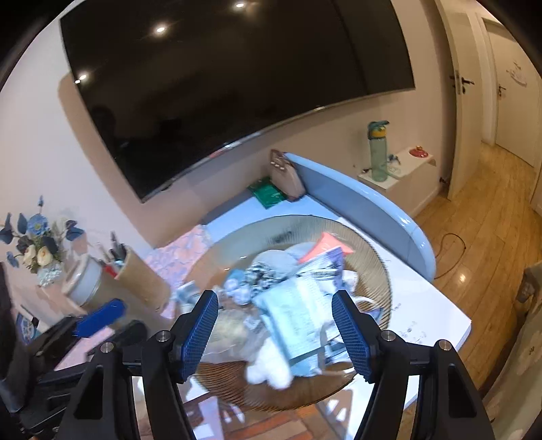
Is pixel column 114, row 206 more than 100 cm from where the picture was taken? No.
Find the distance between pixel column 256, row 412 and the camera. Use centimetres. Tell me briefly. 19.1 cm or so.
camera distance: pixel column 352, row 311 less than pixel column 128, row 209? Yes.
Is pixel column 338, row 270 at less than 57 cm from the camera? Yes.
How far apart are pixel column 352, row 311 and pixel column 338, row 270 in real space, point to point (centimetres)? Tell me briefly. Approximately 14.5 cm.
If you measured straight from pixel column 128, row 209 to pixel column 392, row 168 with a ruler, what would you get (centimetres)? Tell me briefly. Close to 92.5 cm.
